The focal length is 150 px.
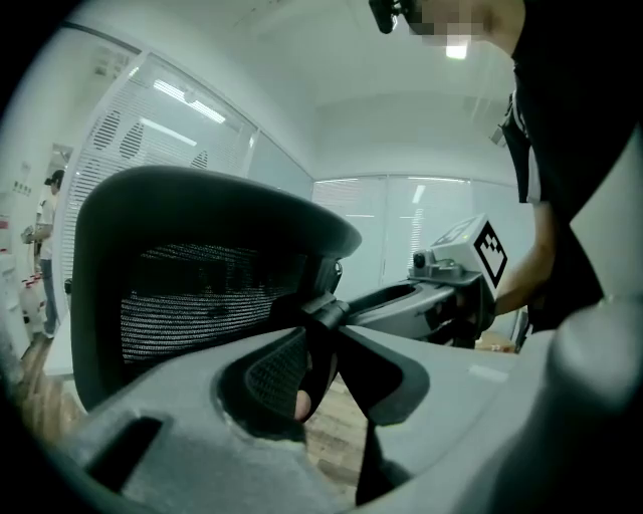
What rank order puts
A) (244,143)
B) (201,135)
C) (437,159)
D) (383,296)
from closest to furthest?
(383,296), (201,135), (244,143), (437,159)

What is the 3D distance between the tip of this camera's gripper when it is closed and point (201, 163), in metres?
1.457

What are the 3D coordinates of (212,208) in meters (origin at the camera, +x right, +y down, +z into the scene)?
(-0.067, -0.028, 0.079)

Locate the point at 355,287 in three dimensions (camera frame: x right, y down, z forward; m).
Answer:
(0.469, 0.474, 2.111)

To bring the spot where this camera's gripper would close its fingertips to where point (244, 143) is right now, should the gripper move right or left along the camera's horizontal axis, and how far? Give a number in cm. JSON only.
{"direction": "left", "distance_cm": 75.6}

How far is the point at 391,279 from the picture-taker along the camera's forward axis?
1.926 metres

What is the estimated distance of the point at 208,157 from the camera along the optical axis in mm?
929

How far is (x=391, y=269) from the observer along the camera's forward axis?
1.930 metres

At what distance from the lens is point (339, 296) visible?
220.2 centimetres

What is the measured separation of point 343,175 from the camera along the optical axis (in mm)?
2166

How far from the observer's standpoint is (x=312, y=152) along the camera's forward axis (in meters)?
2.188

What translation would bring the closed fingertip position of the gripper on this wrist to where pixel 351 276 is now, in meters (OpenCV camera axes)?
(0.405, 0.263, 2.026)

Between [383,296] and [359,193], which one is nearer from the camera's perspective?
[383,296]

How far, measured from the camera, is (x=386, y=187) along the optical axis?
194.6 cm

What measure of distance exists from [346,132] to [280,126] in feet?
3.883

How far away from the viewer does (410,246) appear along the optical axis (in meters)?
1.836

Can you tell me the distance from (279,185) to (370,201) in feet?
4.071

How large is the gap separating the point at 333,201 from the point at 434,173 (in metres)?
1.531

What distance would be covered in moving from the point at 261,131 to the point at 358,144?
4.909 ft

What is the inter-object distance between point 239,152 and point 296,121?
1164mm

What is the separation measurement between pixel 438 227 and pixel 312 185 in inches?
77.23

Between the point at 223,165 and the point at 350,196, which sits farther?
the point at 350,196

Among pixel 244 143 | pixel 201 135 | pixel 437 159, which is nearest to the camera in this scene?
pixel 201 135

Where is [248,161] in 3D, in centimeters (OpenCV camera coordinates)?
(-72.0, -91.8, 126.6)

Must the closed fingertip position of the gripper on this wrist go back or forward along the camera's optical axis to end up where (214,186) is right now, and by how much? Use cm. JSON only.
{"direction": "back", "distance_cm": 3.5}

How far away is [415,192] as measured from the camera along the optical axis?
1.794m

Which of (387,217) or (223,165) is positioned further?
(387,217)
